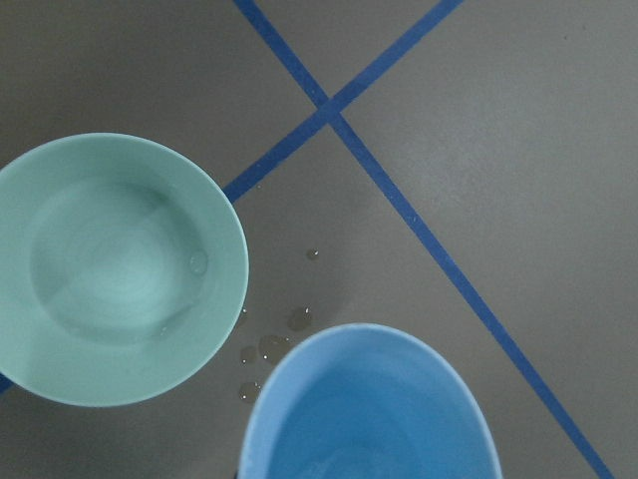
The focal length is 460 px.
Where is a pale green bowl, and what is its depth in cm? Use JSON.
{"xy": [125, 254], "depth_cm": 22.8}
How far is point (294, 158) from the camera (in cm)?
25.9
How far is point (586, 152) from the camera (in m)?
0.33
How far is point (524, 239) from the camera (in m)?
0.32
